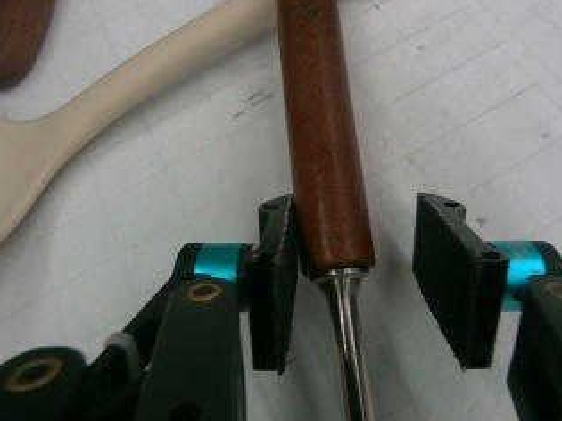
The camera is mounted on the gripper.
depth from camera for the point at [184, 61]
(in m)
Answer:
0.133
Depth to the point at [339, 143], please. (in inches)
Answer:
3.3
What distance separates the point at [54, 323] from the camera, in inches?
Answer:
4.9
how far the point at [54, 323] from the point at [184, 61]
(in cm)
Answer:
9.3
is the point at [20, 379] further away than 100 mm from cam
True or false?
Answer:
False.
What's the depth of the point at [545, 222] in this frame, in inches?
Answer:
4.0
